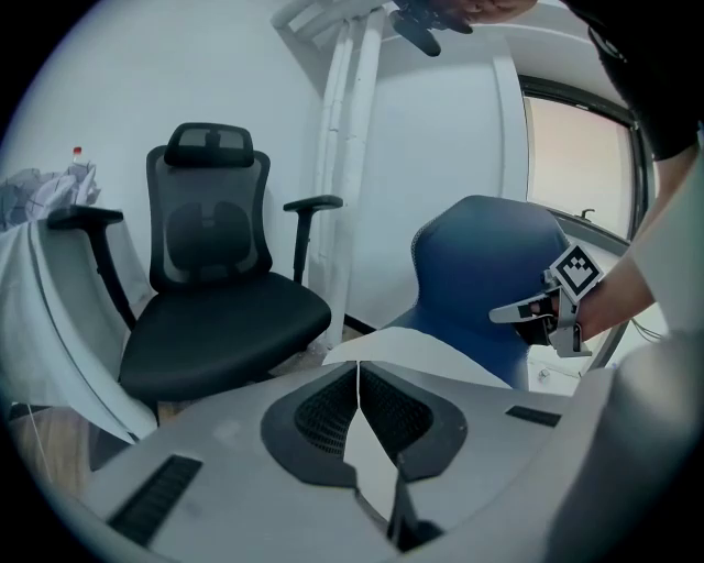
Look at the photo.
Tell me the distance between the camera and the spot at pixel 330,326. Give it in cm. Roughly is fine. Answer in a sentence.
Its depth is about 81cm.
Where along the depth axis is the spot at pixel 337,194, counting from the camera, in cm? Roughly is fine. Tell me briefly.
62cm from the camera.
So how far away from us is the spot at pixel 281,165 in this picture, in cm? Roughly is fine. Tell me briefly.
Approximately 74cm.
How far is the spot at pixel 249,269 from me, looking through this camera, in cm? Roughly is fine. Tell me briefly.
Maybe 62cm.
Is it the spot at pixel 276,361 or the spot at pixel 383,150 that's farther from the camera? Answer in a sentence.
The spot at pixel 383,150 is more distant.
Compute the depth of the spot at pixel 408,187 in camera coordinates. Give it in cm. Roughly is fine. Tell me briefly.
Roughly 66cm from the viewpoint.
